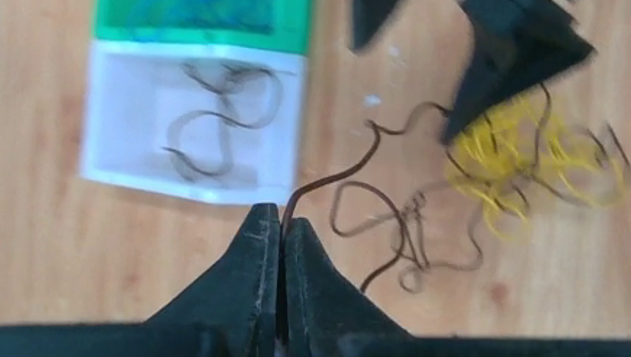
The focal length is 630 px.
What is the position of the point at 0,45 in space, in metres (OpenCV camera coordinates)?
(-0.362, -0.152, 0.693)

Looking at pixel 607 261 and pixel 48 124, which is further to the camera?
pixel 48 124

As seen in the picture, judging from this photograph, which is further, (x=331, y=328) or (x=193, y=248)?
(x=193, y=248)

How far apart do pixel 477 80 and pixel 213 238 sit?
363 mm

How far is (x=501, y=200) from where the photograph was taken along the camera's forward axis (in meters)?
0.46

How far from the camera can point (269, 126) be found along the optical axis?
1.603ft

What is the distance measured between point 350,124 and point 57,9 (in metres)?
0.36

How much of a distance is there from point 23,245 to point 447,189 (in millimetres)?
477

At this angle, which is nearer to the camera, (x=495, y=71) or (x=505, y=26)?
(x=505, y=26)

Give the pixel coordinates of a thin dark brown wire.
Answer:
(344, 186)

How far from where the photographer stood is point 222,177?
559 mm

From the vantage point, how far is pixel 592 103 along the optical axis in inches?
17.01

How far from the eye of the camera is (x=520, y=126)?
45.2 cm

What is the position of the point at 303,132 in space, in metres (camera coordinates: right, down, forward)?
(-0.010, -0.039, 0.528)

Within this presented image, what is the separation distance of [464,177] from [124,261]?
34.7 centimetres

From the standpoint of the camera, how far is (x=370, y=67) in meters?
0.50

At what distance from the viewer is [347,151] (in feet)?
1.68

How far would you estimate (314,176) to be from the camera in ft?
1.73
